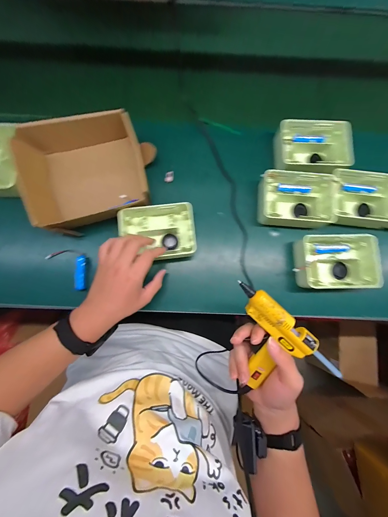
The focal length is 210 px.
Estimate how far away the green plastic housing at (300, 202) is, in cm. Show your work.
Edge pixels: (257, 198), (334, 198)
Physical size ~ 16.4 cm
Size in pixels = 334 - 257 = 77 px
Depth = focal length * physical size / size in pixels = 210 * 16.4 / 77 = 44.7 cm
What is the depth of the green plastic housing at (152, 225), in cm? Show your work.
Edge pixels: (118, 231), (195, 231)
Physical size ~ 16.0 cm
Size in pixels = 195 - 118 = 77 px
Depth = focal length * physical size / size in pixels = 210 * 16.0 / 77 = 43.6 cm
